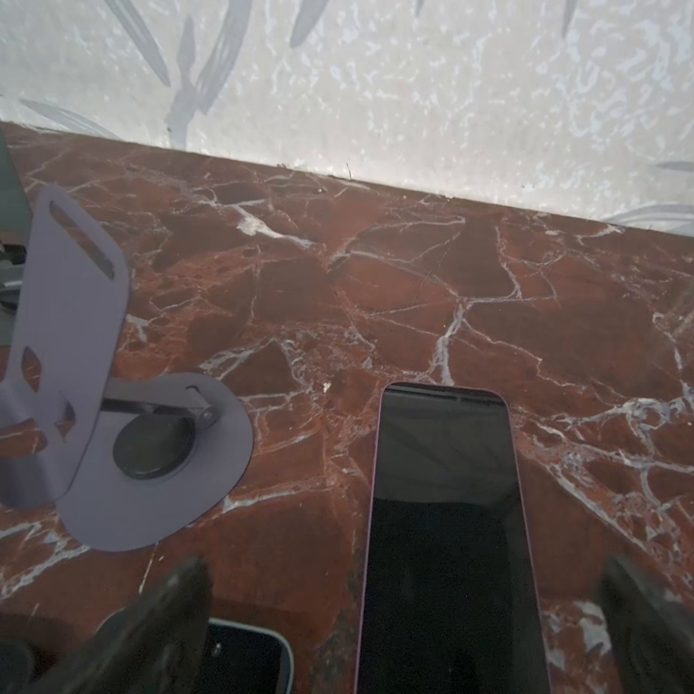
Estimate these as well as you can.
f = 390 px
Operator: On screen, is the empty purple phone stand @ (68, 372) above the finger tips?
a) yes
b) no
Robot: a
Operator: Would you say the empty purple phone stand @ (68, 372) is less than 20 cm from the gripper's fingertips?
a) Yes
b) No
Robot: a
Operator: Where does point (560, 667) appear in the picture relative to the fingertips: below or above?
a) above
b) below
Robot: b
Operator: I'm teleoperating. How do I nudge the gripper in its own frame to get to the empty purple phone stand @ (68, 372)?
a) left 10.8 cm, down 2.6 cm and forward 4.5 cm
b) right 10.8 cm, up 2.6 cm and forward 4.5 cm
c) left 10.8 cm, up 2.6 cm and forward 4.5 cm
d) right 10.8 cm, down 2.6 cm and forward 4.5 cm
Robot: c
